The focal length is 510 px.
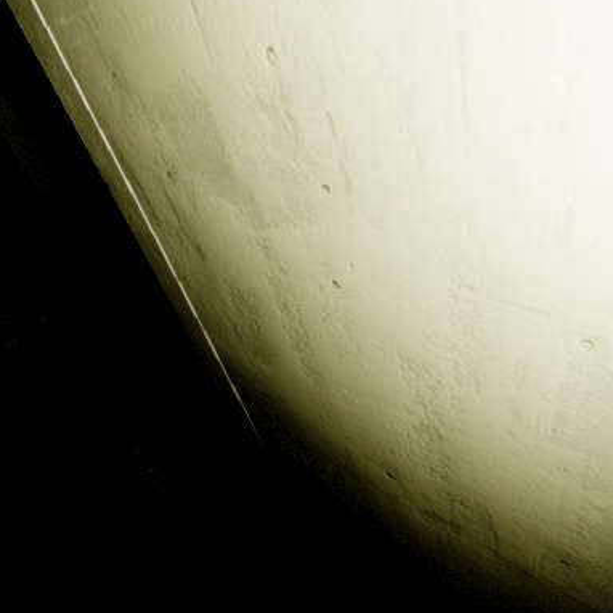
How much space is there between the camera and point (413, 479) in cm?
305

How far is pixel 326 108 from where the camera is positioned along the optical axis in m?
1.80

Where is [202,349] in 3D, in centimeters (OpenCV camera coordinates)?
(-80, 33, 390)

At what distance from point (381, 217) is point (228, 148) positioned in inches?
30.2

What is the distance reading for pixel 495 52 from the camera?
4.47 ft

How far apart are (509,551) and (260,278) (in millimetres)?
2068

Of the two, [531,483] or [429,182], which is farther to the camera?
[531,483]

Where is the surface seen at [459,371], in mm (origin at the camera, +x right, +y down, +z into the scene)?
(641, 280, 2182)

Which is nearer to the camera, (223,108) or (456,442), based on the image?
(223,108)

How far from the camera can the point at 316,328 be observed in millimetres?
2688

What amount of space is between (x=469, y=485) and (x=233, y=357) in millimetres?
1782

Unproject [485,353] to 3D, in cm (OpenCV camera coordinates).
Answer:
(69, 19, 202)

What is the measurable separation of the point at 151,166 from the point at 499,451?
224cm

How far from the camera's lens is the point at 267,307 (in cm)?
289

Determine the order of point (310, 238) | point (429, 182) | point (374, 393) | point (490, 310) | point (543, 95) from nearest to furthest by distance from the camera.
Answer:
point (543, 95) < point (429, 182) < point (490, 310) < point (310, 238) < point (374, 393)

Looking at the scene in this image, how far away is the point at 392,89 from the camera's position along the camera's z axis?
5.25 feet

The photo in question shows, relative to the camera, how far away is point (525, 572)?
2.88 m

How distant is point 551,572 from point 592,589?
20 centimetres

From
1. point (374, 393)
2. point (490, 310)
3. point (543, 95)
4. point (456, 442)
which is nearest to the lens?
point (543, 95)

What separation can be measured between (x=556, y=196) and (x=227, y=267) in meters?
1.81

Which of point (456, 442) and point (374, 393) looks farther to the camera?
point (374, 393)

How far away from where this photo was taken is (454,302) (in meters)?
1.96

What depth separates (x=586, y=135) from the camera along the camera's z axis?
1346 millimetres
